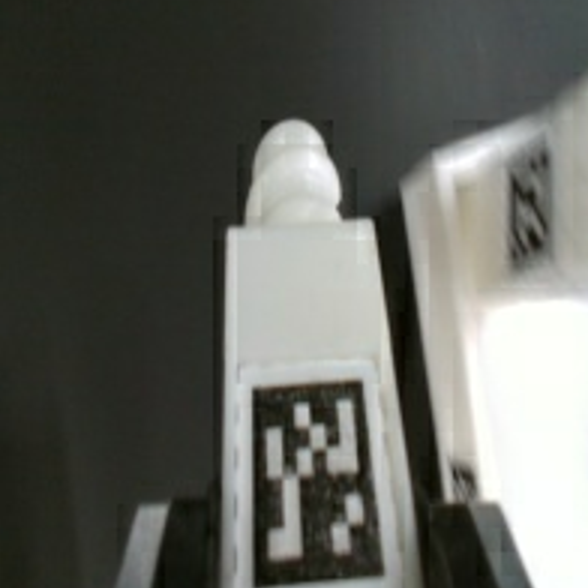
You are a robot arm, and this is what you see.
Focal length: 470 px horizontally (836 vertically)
**Question:** How far is pixel column 469, row 76 from where the picture was taken (centimeters)?
**Answer:** 22.4 cm.

**Question:** Please tell me the depth of pixel column 124, row 229 as seen from the camera. Use centimeters.
**Answer:** 19.4 cm.

**Question:** How much distance separates the camera from pixel column 517, row 91 (centimeters)?
**Answer:** 22.7 cm.

**Question:** What depth would a depth sensor at the camera report for pixel column 160, row 424 (centimeters)?
**Answer:** 19.2 cm.

**Question:** Distance of pixel column 67, row 583 from the lens (centimeters)?
**Answer:** 18.4 cm.

